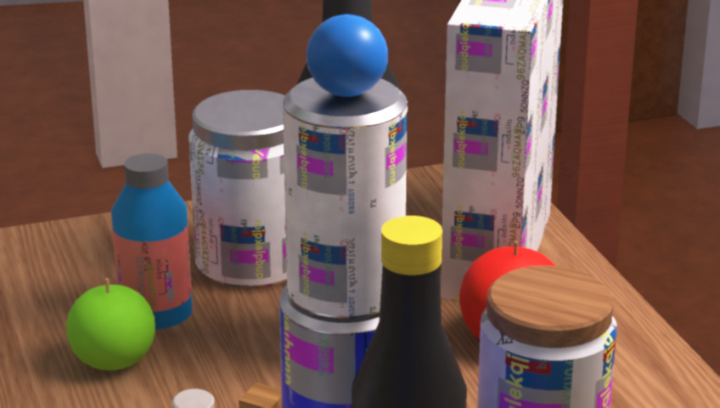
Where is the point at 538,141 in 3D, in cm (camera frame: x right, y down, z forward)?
(13.1, -4.6, 117.8)

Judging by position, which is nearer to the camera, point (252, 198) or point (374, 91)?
point (374, 91)

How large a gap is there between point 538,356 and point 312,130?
20.3cm

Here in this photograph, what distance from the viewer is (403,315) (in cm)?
79.7

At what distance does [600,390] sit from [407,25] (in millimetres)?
3340

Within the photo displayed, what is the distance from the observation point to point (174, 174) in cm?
344.1

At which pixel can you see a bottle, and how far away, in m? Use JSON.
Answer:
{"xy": [153, 240], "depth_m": 1.116}

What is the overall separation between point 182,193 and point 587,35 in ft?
4.147

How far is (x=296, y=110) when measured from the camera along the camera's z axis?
836mm

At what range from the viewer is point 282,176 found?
116.2cm

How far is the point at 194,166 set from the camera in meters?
1.173

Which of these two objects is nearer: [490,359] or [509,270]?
[490,359]

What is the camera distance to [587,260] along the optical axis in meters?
1.239

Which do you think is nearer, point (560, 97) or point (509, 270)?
point (509, 270)

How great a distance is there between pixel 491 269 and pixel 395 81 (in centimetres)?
15.3

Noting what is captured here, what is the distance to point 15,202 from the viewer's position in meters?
3.324

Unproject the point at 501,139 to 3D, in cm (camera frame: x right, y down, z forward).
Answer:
(9.8, -4.5, 111.7)

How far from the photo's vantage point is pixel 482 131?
44.00 inches
